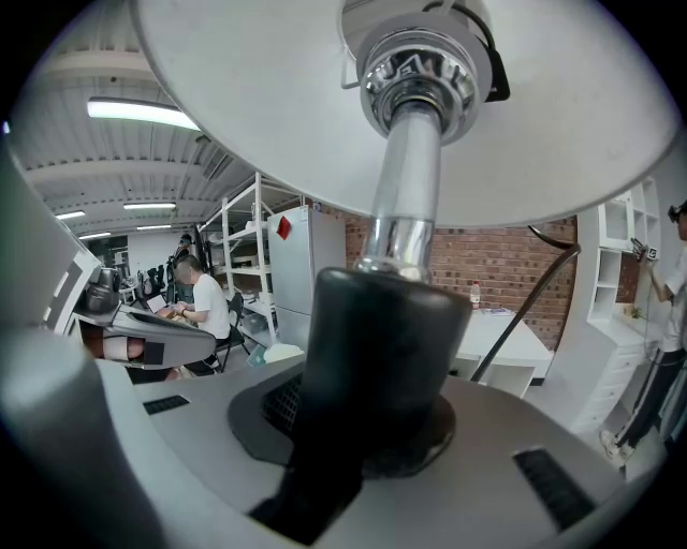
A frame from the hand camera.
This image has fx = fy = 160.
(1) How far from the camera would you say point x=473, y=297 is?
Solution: approx. 0.91 m
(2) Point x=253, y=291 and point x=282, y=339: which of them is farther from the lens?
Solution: point x=253, y=291
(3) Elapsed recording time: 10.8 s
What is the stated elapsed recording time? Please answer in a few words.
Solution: 10.8 s
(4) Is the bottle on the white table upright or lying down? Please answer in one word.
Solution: Upright
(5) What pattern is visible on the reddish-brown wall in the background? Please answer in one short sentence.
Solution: The wall has a pattern of rectangular bricks laid in rows with visible mortar lines.
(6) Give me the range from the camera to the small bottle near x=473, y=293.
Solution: approx. 0.92 m
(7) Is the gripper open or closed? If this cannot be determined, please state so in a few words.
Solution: It cannot be clearly determined.
